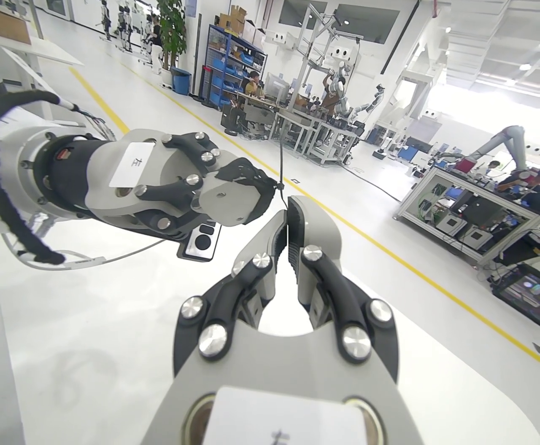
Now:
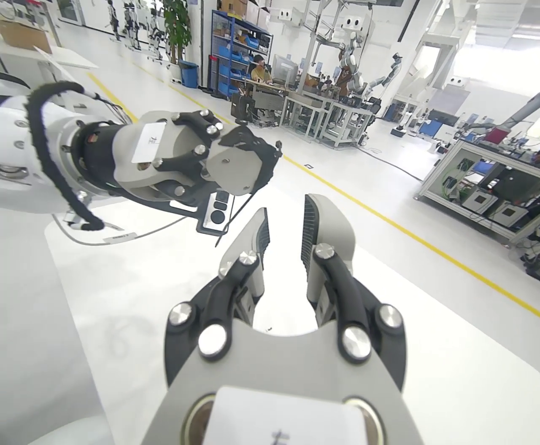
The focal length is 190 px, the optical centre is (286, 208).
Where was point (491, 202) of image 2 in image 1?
[461, 225]
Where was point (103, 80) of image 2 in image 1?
[87, 78]
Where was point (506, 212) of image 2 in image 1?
[474, 235]
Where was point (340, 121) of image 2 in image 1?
[327, 140]
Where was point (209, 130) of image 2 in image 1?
[204, 157]
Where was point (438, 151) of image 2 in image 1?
[415, 174]
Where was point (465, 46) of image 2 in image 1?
[437, 85]
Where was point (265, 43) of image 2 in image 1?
[260, 61]
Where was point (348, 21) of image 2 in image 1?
[337, 51]
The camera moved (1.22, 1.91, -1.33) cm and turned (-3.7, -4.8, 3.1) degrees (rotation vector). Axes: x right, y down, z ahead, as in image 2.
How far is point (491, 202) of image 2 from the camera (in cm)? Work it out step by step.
In image 1: (461, 225)
Lens distortion: small
With the camera's turn undone = (461, 225) rotated by (3.7, 4.8, -3.1) degrees = (493, 203)
Disparity in x = 493 - 491 = 2 px, too small to triangulate
Estimated depth: about 248.7 cm
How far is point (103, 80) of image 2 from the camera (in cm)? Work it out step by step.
In image 1: (87, 78)
Lens distortion: small
With the camera's turn undone = (87, 78) rotated by (3.7, 4.8, -3.1) degrees = (104, 81)
Disparity in x = 104 - 103 = 1 px, too small to triangulate
Estimated depth: about 331.4 cm
